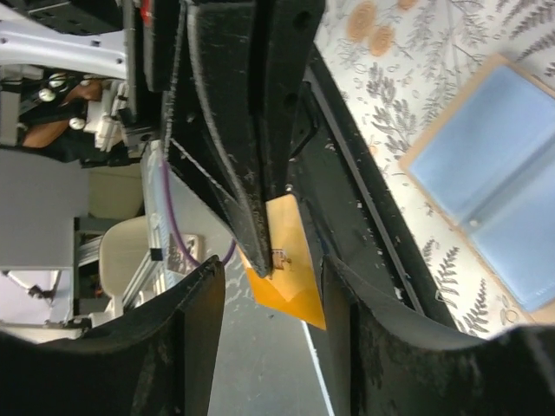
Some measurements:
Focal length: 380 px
<question>Distance of the surface at (312,340) from the lens?</question>
<answer>0.384 metres</answer>
<question>Between the surface at (409,47) and the surface at (537,236), which is nearer the lens?</question>
<answer>The surface at (537,236)</answer>
<question>Find the depth of the surface at (188,216).</question>
<answer>0.693 metres</answer>
<question>Estimate how far from the lens the surface at (168,84) is.</question>
<answer>0.150 metres</answer>
<question>Along the viewing direction, how far away is the surface at (75,205)?</question>
<answer>2.015 metres</answer>
<question>Is the surface at (36,211) nearer than 3 metres to the camera or not?</question>
<answer>Yep</answer>
